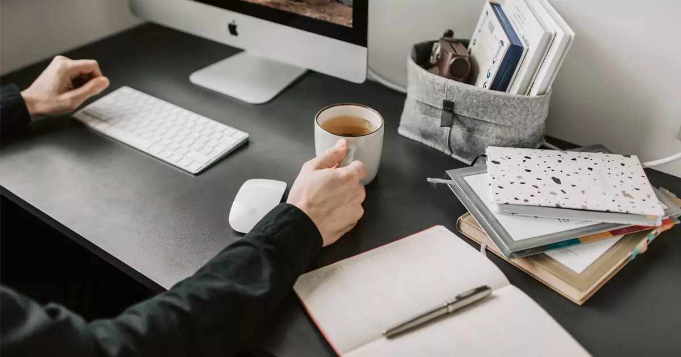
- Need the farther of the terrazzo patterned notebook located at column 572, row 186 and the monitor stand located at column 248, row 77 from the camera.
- the monitor stand
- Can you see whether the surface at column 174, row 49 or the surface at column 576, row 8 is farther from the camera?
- The surface at column 174, row 49, by depth.
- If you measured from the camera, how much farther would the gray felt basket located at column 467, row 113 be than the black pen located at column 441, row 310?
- 7.4 inches farther.
